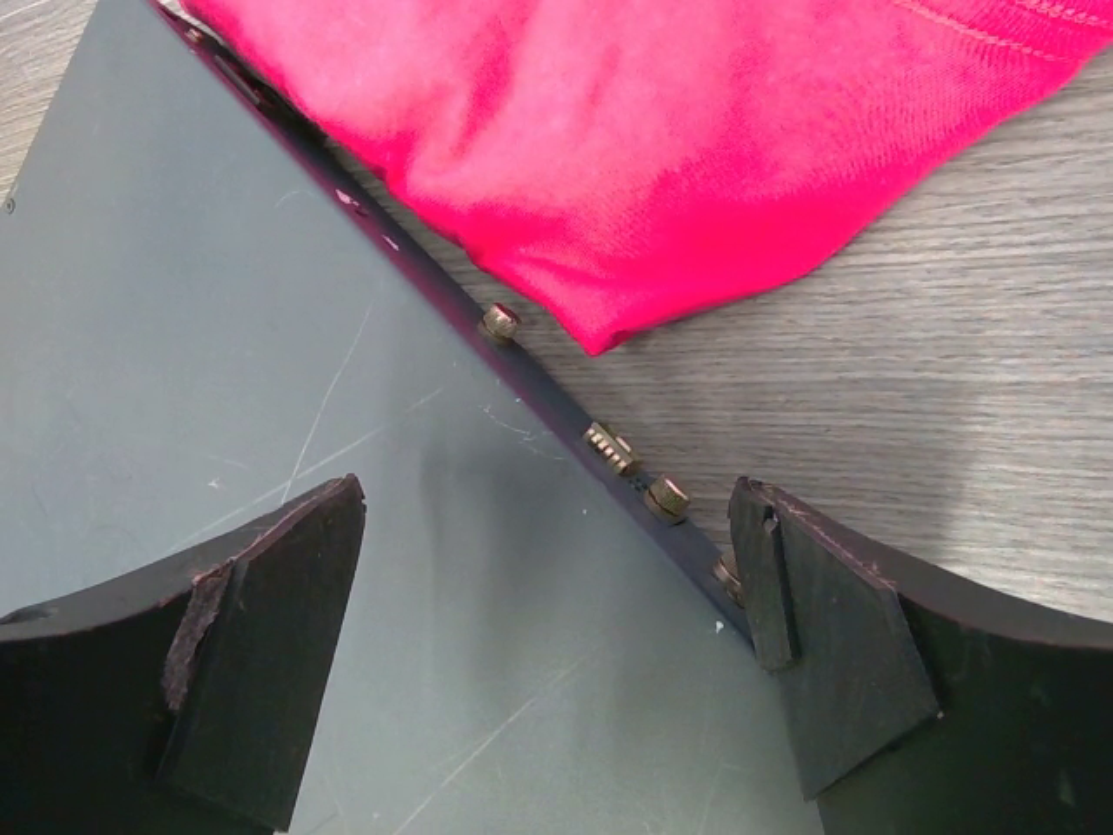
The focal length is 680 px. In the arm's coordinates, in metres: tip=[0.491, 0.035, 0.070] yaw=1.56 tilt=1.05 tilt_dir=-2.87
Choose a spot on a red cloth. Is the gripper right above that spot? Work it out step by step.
Red cloth: at (647, 160)
Spot straight below the gripper: (565, 498)
Gap right in the image ~ 0.014 m
Gap up in the image ~ 0.088 m
Image right, in the arm's axes = (cos(yaw), sin(yaw)) = (cos(1.56), sin(1.56)) = (0.011, 1.000)
Image up, in the arm's axes = (-sin(yaw), cos(yaw)) = (-1.000, 0.011)
Move = gap right * image right + gap up * image up = 0.014 * (0.011, 1.000) + 0.088 * (-1.000, 0.011) = (-0.088, 0.015) m
Target = tip + move = (0.491, 0.035) + (-0.088, 0.015) = (0.403, 0.050) m
Distance to move = sqrt((-0.088)**2 + 0.015**2) = 0.089 m
Lined up (within 0.02 m)? 0.089 >= 0.02, so no
